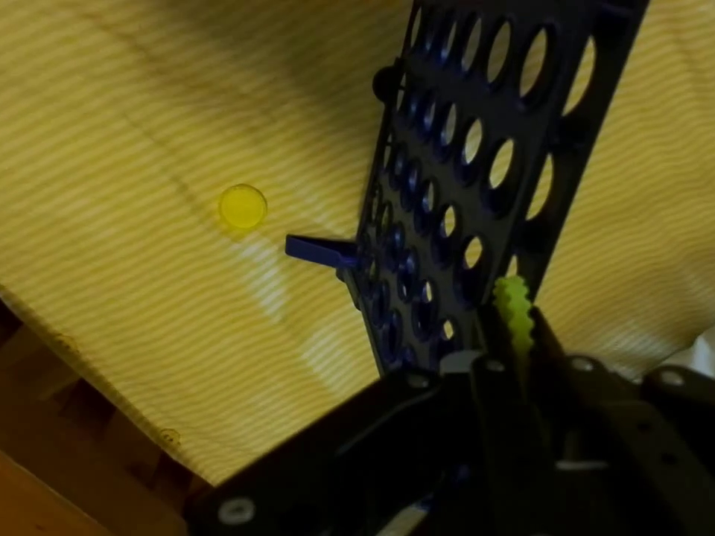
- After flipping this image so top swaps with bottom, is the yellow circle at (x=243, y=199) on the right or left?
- left
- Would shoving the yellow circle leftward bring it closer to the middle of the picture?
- no
